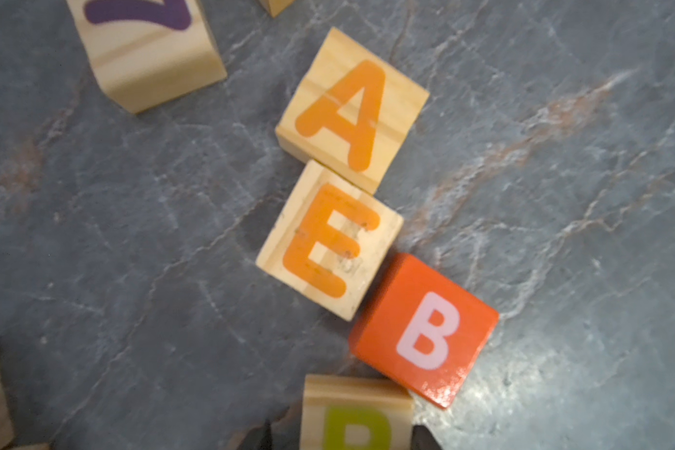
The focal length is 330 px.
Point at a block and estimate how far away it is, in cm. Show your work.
Location: (358, 414)
Endpoints: (300, 440), (409, 448)
Apparent span = √((409 - 300)² + (448 - 440)²) = 109 px
Real span ≈ 2.9 cm
Distance = focal length · real span / apparent span = 330 · 2.9 / 109 = 8.8 cm
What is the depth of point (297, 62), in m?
0.096
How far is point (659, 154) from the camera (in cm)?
10.1
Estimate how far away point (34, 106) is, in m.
0.092
